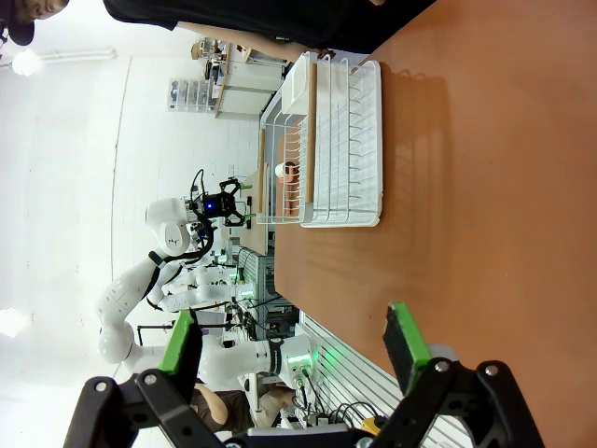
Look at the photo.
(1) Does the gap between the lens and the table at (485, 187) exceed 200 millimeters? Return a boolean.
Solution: true
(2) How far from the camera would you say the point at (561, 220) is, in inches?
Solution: Estimated at 10.4 inches.
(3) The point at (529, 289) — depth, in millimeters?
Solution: Looks like 300 millimeters.
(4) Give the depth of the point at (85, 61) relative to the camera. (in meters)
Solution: Close to 2.793 meters.
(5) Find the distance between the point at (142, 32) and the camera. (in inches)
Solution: 107.5 inches from the camera.
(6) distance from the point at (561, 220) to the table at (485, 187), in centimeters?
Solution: Roughly 12.0 centimeters.
